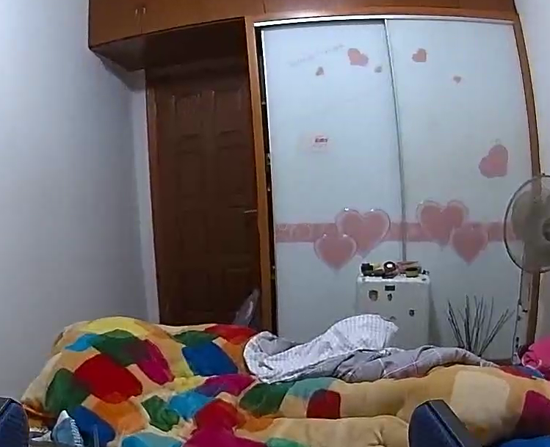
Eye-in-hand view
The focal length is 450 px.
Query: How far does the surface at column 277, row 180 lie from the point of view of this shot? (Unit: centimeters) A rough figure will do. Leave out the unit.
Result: 248
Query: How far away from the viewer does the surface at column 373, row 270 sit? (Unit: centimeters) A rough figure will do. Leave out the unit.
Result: 221
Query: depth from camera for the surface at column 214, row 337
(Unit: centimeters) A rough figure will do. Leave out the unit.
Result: 141
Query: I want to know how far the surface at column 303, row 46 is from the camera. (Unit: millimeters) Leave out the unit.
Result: 2422
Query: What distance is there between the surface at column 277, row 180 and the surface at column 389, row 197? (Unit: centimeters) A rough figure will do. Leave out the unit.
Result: 61
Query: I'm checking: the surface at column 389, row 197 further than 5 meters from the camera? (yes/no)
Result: no
